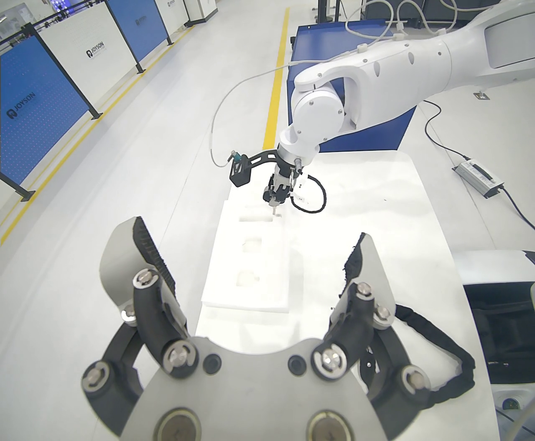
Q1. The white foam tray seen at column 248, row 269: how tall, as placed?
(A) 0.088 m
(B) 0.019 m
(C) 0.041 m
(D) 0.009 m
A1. (C)

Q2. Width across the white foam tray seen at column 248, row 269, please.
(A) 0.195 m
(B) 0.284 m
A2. (A)

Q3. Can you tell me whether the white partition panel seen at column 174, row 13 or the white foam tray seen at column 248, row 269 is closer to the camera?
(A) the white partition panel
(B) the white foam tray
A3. (B)

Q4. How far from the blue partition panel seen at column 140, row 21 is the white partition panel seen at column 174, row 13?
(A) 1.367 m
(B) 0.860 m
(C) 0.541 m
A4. (A)

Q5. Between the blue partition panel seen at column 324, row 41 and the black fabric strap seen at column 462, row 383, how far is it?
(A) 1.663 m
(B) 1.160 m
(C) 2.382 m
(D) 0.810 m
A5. (B)

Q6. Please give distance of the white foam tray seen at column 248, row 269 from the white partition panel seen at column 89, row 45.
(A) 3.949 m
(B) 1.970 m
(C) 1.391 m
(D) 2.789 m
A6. (A)

